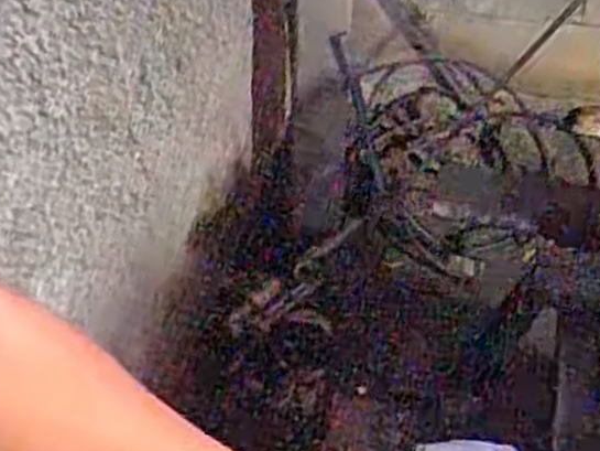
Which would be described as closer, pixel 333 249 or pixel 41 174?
pixel 41 174

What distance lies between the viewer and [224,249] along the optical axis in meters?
1.57

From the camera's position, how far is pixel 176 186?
142.4cm

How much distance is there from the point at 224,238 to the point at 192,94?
0.30m

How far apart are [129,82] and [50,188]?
0.22m

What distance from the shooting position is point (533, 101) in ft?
5.85

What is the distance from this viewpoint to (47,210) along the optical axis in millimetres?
1045

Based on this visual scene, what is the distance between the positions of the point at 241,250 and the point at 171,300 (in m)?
0.19

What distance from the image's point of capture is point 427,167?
1.85 metres

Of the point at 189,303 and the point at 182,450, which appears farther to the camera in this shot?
the point at 189,303

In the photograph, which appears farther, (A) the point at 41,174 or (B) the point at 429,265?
(B) the point at 429,265

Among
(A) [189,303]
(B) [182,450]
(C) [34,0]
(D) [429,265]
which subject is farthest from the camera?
(D) [429,265]

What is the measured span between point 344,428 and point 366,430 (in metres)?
0.04

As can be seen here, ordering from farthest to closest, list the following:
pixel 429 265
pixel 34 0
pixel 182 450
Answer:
pixel 429 265
pixel 34 0
pixel 182 450

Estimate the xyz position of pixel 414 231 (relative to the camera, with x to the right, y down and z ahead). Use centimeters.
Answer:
(23.4, 1.0, 171.8)

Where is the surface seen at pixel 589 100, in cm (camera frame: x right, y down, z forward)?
(61.3, -26.1, 173.5)

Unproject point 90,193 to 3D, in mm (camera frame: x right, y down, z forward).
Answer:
(-272, -44, 1150)

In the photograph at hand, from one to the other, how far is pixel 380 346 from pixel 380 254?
0.22m

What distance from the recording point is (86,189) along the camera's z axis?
3.739ft

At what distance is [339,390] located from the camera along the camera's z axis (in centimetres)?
147.7

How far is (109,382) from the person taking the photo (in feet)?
1.55

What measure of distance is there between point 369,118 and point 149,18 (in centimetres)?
77.6

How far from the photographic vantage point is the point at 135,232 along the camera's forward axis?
4.291ft
